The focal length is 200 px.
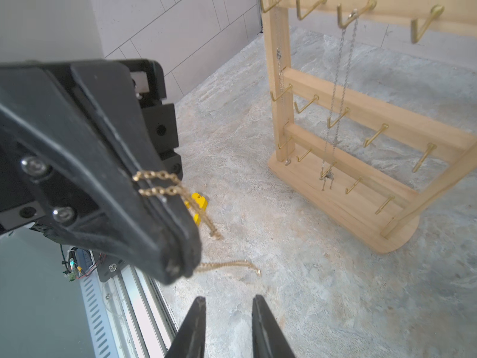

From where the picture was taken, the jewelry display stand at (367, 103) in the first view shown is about 8.7 inches away.
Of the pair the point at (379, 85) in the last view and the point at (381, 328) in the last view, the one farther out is the point at (379, 85) in the last view.
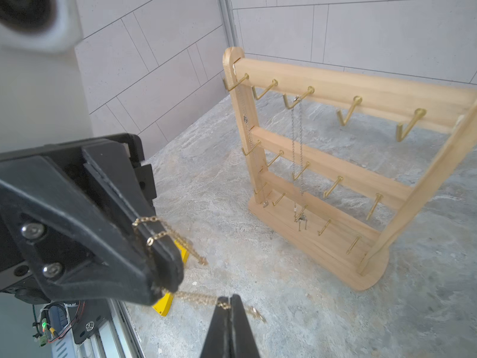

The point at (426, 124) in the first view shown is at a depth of 7.6 inches.
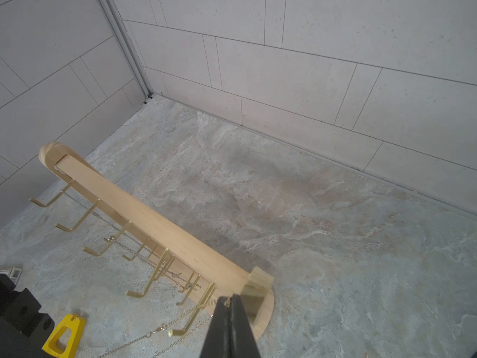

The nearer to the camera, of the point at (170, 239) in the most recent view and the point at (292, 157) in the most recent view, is the point at (170, 239) in the most recent view.
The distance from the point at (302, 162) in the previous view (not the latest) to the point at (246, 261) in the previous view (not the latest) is 8.5 inches.
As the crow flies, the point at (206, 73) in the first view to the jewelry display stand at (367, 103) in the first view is 25.6 inches.
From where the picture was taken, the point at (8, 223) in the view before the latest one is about 3.3 inches away.
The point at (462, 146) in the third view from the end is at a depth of 6.9 inches.
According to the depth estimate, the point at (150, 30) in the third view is 21.8 inches from the camera.
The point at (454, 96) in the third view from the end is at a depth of 15.9 inches.
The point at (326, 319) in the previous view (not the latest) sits 11.9 inches from the camera.
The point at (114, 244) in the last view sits 16.9 inches from the camera.
